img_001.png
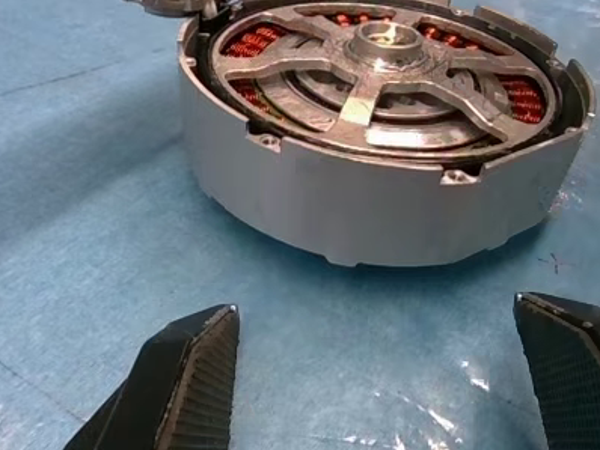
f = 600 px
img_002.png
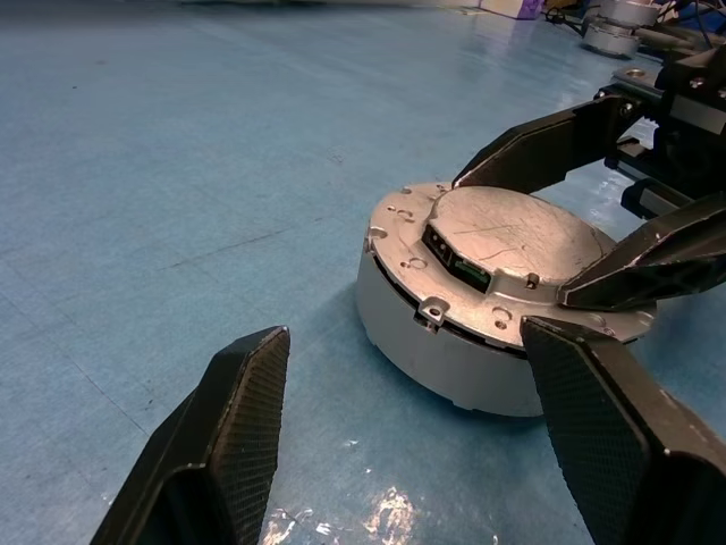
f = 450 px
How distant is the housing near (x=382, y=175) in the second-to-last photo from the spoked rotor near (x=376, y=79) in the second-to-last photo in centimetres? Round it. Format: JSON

{"answer_cm": 4}

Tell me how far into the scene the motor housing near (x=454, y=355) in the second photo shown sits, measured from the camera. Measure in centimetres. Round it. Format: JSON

{"answer_cm": 12}

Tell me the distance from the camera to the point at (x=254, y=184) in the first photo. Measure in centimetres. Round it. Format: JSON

{"answer_cm": 11}

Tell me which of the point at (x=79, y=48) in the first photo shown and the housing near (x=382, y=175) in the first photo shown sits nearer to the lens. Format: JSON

{"answer": "housing near (x=382, y=175) in the first photo shown"}

